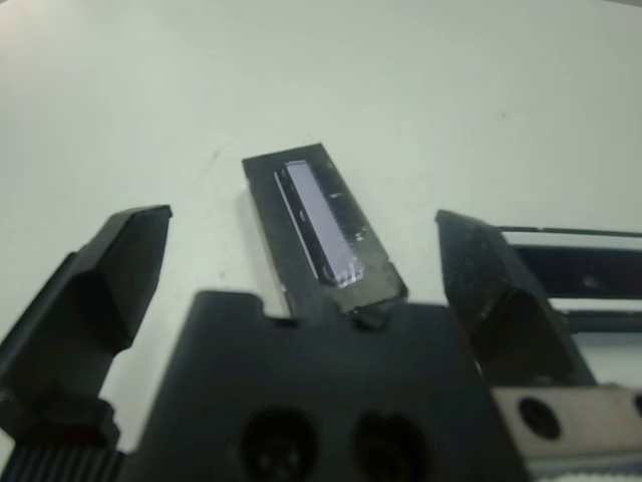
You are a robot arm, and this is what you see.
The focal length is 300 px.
Input: Find the depth of the spot at (470, 123). Report lengths in meters.
Output: 0.244 metres.
Input: Looking at this photo, what's the depth of the spot at (554, 28)? Report lengths in meters.
Output: 0.359 metres.
Input: Less than 0.52 metres from the camera: is that where the spot at (322, 78) is? Reply YES or NO.
Output: YES.
Input: The spot at (199, 69) is less than 0.1 metres from camera, true? Reply YES or NO.
Output: NO.
Input: how far away is the spot at (408, 174) from the camera in this shot
Report lengths in meters.
Output: 0.209 metres.
Input: Which is further into the scene, the spot at (237, 28) or the spot at (617, 206)?
Output: The spot at (237, 28).
Input: I'm wondering how far the spot at (408, 174) is from the spot at (237, 28). Report lengths in meters.
Output: 0.289 metres.
